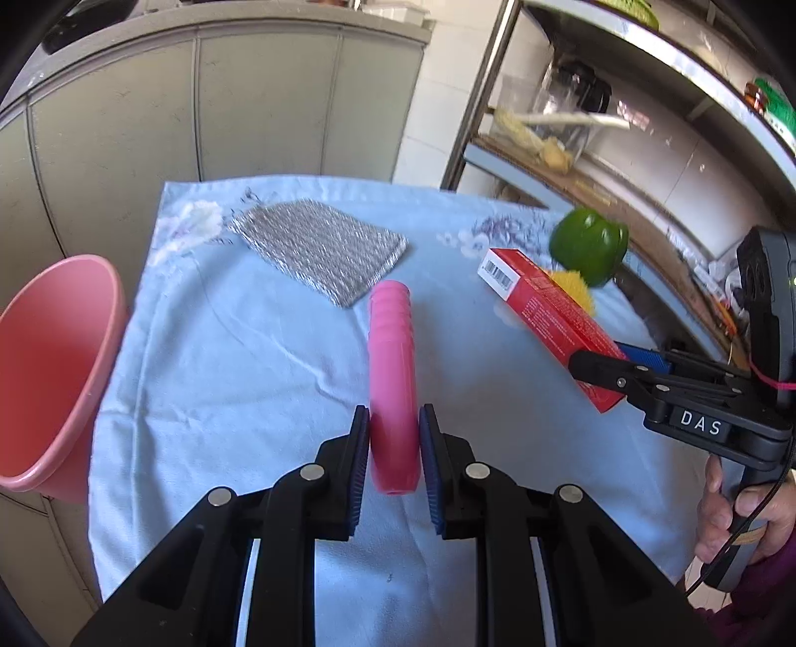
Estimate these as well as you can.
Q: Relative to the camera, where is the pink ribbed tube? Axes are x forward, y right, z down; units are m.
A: [0.133, -0.001, 0.018]
